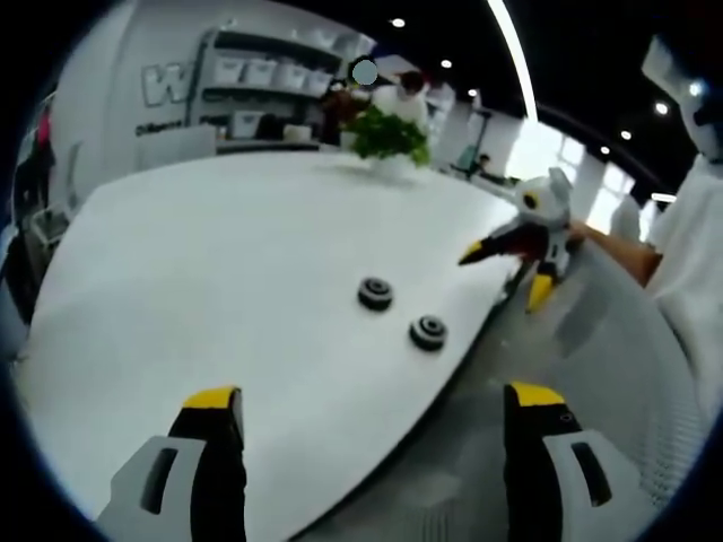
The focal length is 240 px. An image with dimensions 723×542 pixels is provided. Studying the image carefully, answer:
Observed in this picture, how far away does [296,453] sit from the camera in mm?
136

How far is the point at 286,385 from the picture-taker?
0.592 ft

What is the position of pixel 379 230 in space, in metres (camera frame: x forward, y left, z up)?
(0.480, -0.020, 0.094)

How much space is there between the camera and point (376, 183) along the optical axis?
0.849 m

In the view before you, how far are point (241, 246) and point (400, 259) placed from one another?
259 mm

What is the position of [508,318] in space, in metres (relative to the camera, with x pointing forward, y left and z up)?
(0.311, -0.208, -0.062)

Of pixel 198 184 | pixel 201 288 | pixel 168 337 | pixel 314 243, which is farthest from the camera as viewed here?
pixel 198 184

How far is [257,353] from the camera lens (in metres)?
0.197

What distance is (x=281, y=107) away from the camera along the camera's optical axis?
83.74 inches

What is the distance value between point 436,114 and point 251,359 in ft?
15.498

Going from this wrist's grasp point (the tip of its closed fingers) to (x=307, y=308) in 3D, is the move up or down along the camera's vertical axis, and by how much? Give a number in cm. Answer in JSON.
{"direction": "up", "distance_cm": 2.4}

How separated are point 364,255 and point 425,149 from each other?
2.303 ft

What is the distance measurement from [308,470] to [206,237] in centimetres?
36.0

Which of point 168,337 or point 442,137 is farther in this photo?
point 442,137

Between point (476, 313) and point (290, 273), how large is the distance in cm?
26.7

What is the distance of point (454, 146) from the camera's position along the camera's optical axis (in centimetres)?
422.8

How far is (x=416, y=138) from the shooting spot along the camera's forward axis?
78.6 cm

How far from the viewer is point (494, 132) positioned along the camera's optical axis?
3.826m

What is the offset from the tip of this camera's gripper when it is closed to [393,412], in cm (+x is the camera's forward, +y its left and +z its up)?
(6.7, -1.8, -5.8)

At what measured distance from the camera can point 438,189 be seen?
3.573 feet

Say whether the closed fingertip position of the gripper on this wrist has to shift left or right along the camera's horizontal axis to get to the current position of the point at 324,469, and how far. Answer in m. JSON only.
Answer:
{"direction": "left", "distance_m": 0.035}

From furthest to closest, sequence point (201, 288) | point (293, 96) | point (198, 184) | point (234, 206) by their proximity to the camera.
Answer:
point (293, 96)
point (198, 184)
point (234, 206)
point (201, 288)

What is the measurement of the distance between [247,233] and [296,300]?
183mm

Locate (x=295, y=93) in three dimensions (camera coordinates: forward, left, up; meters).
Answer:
(1.717, 0.701, 1.760)

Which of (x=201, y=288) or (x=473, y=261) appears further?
(x=473, y=261)

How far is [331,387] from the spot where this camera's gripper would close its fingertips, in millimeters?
91

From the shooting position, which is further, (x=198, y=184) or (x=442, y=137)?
(x=442, y=137)
